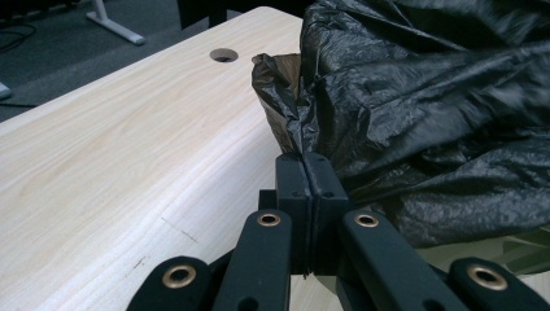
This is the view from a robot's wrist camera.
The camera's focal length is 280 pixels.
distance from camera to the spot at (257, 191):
31.3 cm.
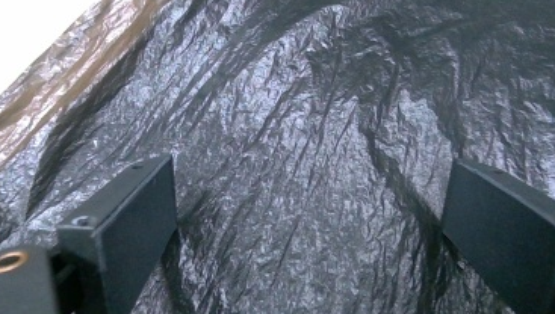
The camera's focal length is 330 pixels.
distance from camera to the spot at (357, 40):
13.5 cm.
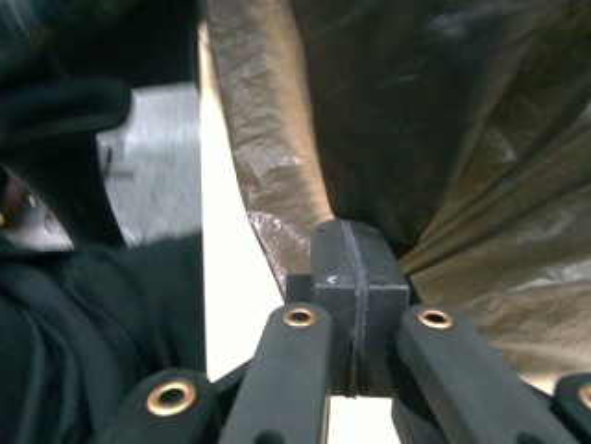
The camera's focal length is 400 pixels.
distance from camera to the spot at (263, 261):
25.4 cm.
